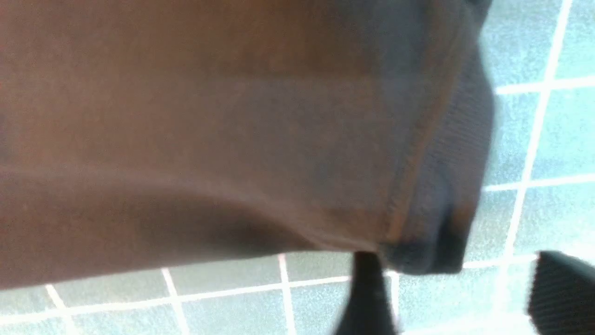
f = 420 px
(1) how much behind point 118,202 is point 468,278
Tell me briefly.
Solution: About 42 millimetres further away.
(2) how much behind point 540,298 is point 352,37
Tell me briefly.
Solution: About 23 millimetres further away.
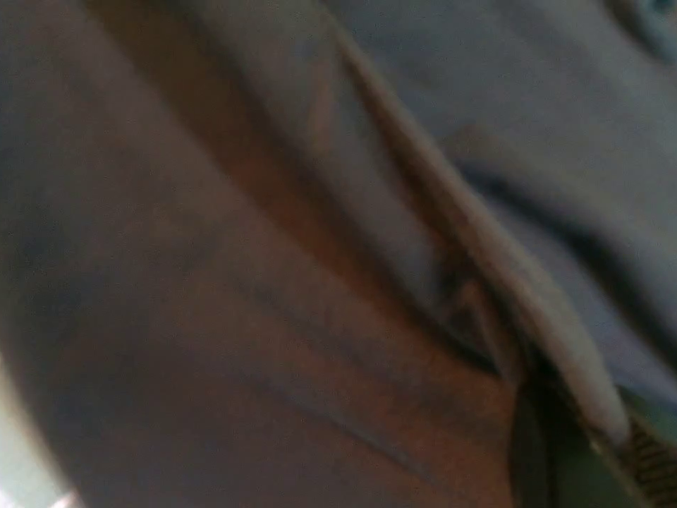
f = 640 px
(3) how much behind point 581,486 is point 399,59
Tell me briefly.
Solution: About 146 millimetres further away.
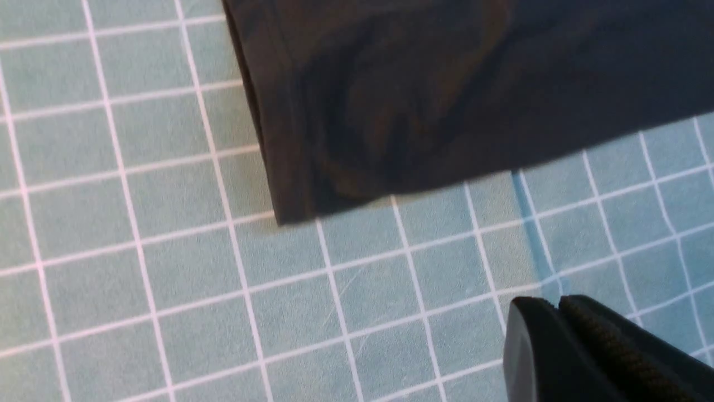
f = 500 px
(4) how much behind point 601,372 is point 284,243
Tell me briefly.
Solution: About 194 millimetres further away.
